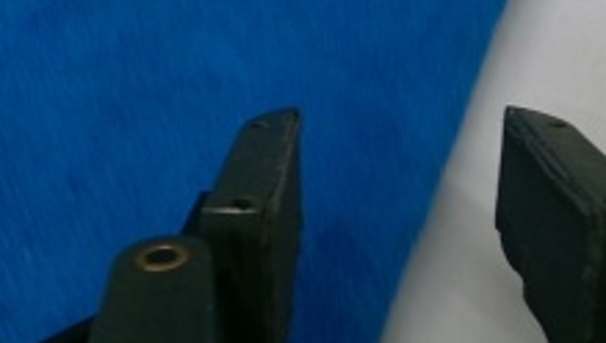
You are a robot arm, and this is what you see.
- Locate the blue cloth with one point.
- (x=164, y=62)
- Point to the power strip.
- Power strip not found
